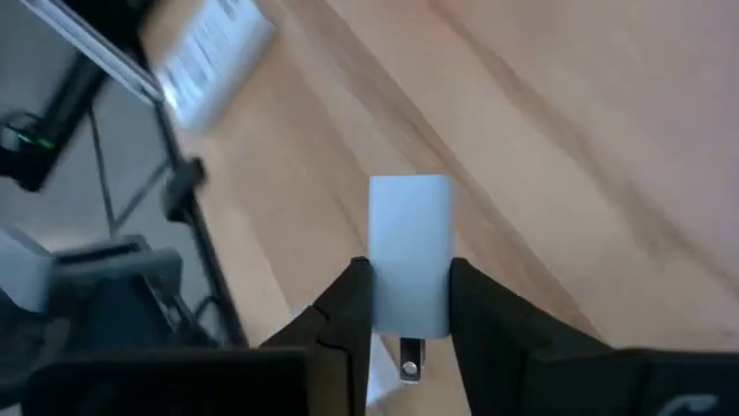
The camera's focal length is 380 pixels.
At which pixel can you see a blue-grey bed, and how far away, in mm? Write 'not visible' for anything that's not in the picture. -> not visible
